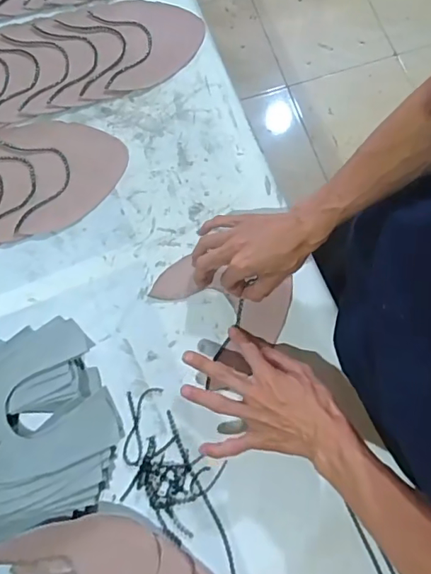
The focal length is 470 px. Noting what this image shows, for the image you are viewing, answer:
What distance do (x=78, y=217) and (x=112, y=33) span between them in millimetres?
296

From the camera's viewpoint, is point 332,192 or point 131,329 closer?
point 332,192

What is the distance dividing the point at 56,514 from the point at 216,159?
0.456 meters

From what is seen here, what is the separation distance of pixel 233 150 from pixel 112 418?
378 mm

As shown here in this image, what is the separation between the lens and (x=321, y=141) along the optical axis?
4.764ft

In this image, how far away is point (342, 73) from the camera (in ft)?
4.854

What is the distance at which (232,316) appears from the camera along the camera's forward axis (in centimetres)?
64.9

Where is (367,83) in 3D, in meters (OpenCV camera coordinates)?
(0.524, -0.707, 1.479)

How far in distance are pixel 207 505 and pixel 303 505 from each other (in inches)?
4.38

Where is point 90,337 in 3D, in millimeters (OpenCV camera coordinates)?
(-156, 50, 651)

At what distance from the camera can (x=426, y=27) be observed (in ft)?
4.807

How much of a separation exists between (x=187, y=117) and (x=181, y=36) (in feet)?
0.459

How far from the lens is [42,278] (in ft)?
2.175

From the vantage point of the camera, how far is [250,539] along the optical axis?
62.6cm

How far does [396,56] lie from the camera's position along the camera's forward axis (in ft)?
4.805

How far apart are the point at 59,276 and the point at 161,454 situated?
255 millimetres

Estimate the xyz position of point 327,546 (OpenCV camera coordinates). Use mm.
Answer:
(131, 277, 620)

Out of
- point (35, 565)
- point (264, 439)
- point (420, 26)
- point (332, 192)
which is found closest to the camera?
point (332, 192)

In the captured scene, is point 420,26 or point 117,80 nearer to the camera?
point 117,80

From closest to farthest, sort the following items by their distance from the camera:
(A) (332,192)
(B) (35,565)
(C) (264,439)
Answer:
(A) (332,192), (C) (264,439), (B) (35,565)

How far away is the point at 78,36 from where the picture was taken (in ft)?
2.240

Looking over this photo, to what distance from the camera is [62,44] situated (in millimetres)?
683

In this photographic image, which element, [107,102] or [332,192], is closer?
[332,192]
